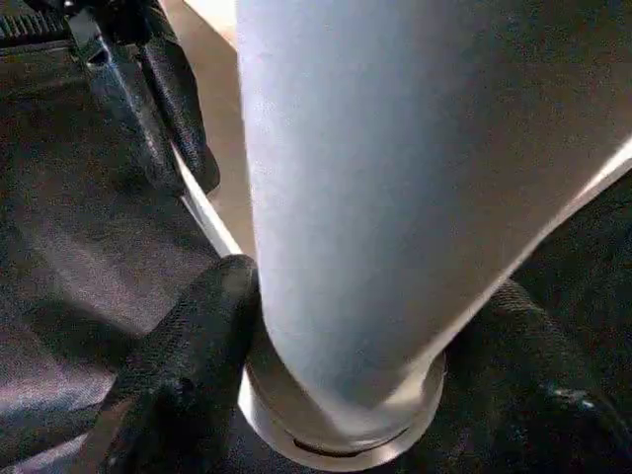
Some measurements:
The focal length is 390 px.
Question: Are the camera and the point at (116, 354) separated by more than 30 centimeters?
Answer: No.

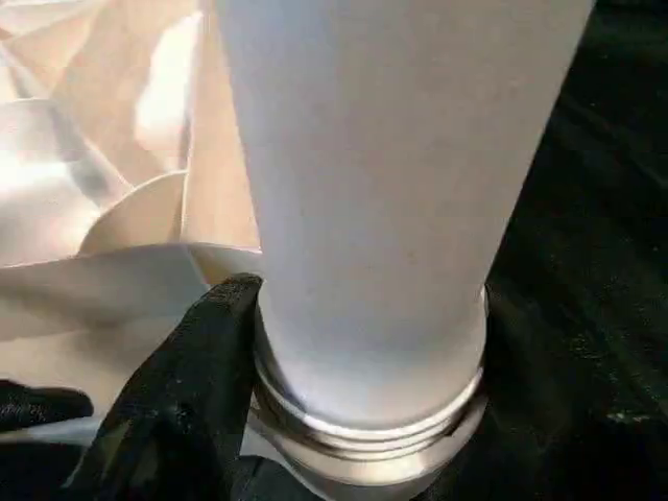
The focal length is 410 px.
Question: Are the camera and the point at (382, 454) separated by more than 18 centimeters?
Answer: No.

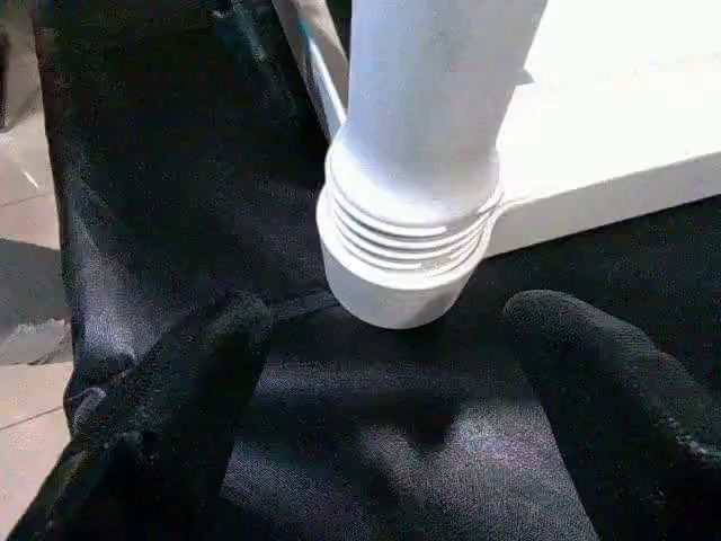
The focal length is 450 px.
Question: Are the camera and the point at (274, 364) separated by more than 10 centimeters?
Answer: Yes.

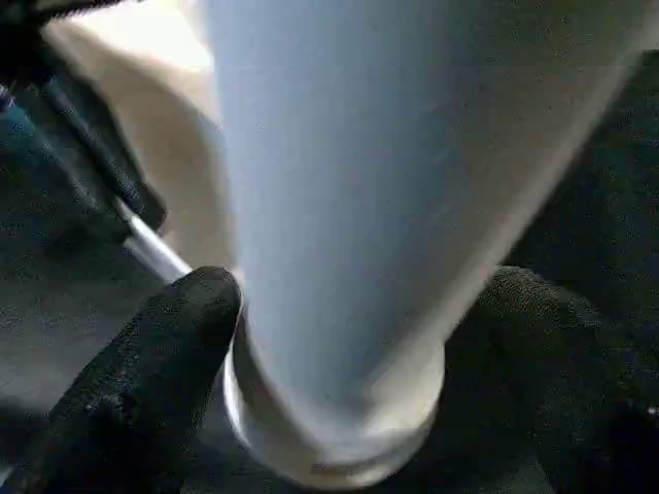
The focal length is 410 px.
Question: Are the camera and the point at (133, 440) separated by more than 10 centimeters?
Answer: No.

